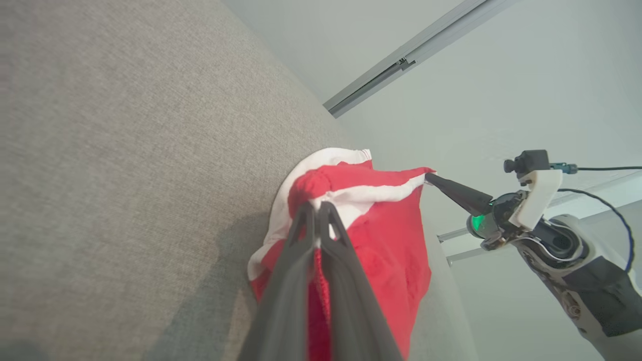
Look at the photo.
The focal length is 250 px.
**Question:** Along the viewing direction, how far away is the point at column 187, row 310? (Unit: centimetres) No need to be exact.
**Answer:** 12 cm

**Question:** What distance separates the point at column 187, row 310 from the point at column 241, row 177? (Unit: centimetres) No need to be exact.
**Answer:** 9 cm

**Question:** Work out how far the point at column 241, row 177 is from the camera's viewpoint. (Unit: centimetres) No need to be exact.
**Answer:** 18 cm

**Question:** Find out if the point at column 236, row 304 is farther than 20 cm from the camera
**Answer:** no

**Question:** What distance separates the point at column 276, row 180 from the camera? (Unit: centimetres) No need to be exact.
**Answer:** 20 cm

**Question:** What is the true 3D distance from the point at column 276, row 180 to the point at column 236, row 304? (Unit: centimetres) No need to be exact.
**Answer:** 10 cm

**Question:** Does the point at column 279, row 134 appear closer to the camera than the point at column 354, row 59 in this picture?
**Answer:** yes

